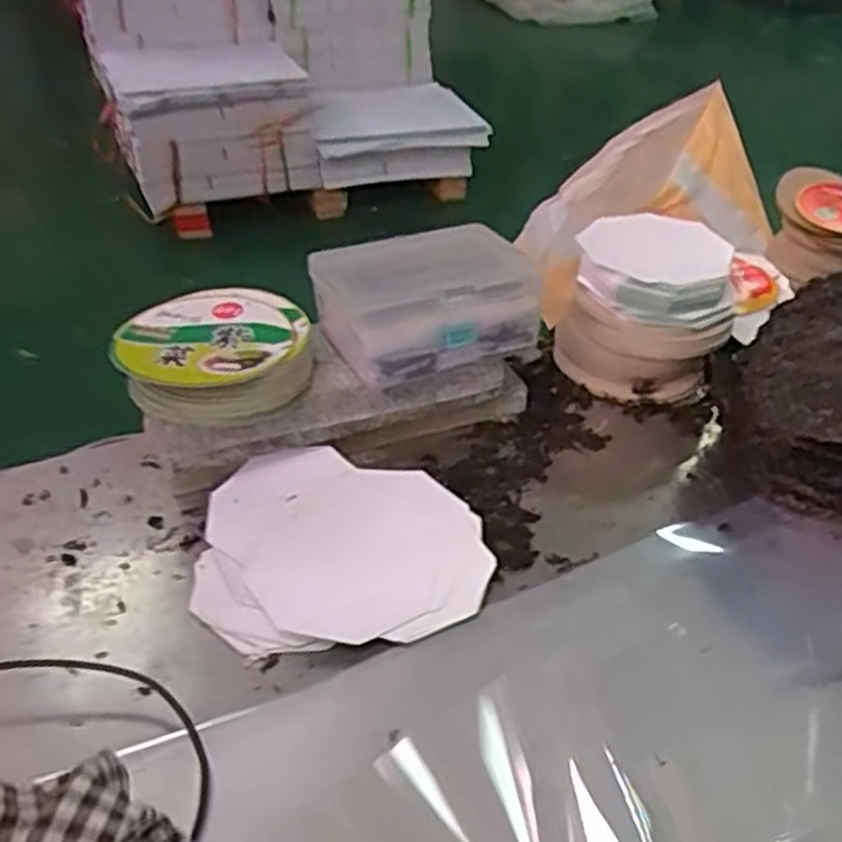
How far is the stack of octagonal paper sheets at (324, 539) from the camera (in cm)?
68.3
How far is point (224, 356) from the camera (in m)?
0.68
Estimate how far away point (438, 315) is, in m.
0.72
